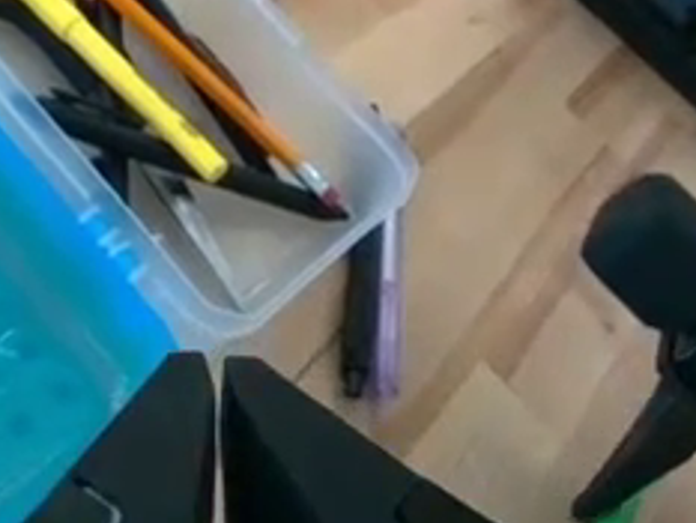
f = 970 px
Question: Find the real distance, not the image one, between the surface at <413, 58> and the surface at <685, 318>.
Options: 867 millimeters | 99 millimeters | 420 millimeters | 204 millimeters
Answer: 204 millimeters

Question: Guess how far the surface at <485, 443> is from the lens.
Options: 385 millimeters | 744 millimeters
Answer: 385 millimeters

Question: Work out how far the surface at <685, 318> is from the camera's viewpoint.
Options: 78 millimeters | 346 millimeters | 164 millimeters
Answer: 346 millimeters

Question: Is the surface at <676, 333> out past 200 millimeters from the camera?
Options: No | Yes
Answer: Yes

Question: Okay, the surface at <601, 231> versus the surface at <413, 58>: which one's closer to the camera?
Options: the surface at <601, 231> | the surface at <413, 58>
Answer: the surface at <601, 231>

